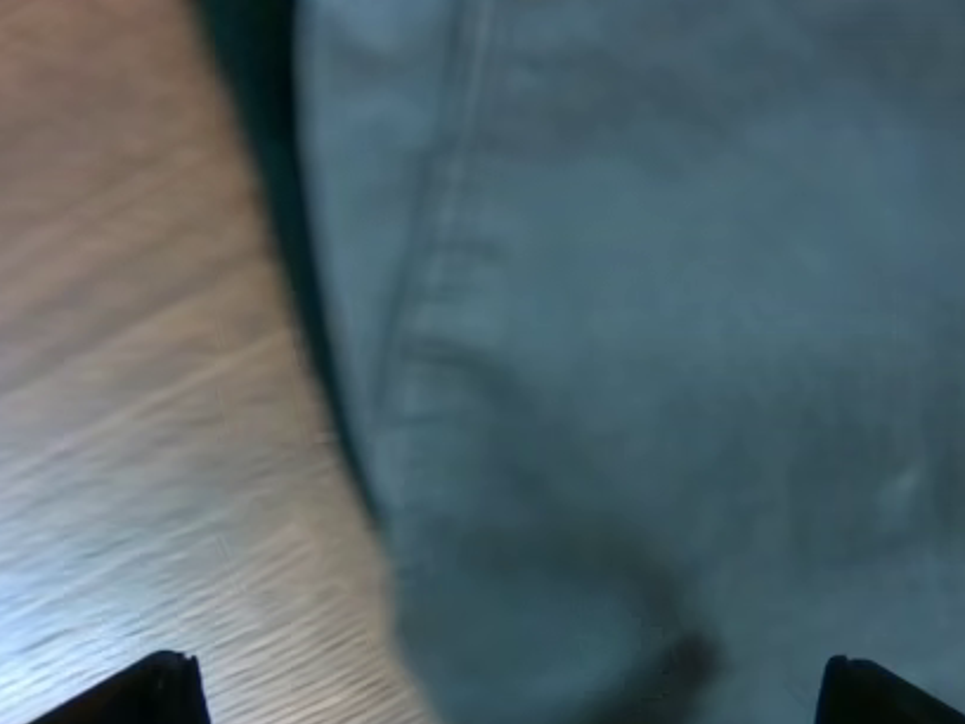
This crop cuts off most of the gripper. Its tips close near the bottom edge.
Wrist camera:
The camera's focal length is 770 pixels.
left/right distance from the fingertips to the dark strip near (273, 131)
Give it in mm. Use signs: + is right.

-45

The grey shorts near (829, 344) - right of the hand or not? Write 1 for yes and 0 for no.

1

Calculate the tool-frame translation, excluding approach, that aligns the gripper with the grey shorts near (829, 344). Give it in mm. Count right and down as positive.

(55, -27)

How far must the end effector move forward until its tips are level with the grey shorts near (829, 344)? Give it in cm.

5.5

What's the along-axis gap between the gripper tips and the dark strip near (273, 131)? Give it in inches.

3.1

